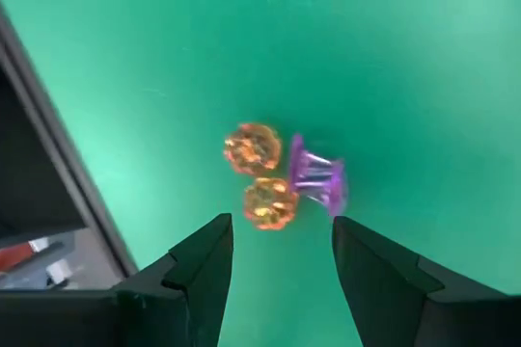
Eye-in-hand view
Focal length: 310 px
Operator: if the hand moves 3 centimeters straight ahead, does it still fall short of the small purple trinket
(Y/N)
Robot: N
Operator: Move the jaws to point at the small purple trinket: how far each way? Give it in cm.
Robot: right 1.2 centimeters and up 1.5 centimeters
